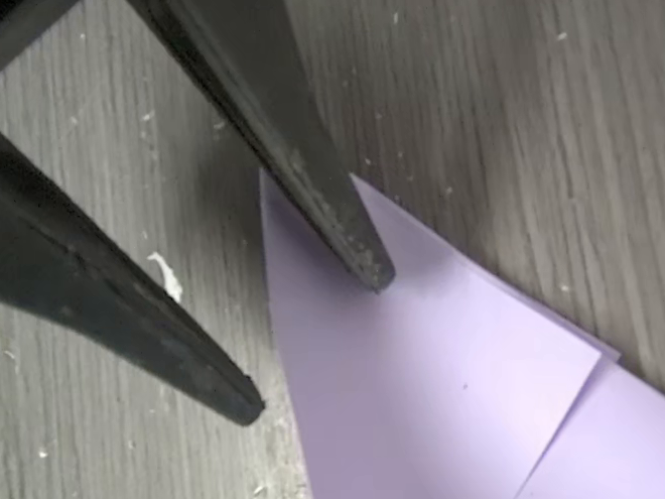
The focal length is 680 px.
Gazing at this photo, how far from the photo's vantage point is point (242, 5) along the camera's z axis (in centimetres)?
10.8

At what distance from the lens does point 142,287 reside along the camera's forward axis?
13.2cm

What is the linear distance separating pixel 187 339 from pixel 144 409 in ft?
0.196

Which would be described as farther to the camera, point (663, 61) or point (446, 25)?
point (446, 25)

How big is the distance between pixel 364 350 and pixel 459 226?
3.2 centimetres

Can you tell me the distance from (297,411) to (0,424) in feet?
0.293

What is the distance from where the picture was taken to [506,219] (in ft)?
0.468

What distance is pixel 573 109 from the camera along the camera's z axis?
0.142 metres

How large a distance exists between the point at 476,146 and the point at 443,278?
2.8 cm

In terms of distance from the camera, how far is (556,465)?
122 mm

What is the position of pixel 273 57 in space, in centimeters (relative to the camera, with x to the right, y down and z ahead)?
(-0.8, -2.5, 11.2)

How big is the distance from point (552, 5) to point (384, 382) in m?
0.083

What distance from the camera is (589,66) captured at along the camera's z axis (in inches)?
5.62

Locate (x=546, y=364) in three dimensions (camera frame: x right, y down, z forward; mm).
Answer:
(42, 21, 128)

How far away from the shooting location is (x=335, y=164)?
120 mm

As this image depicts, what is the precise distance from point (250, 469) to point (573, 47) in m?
0.112

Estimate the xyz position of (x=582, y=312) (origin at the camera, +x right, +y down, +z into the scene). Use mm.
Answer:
(50, 12, 130)

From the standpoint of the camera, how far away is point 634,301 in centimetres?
12.6

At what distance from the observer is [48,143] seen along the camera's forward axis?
0.209 m
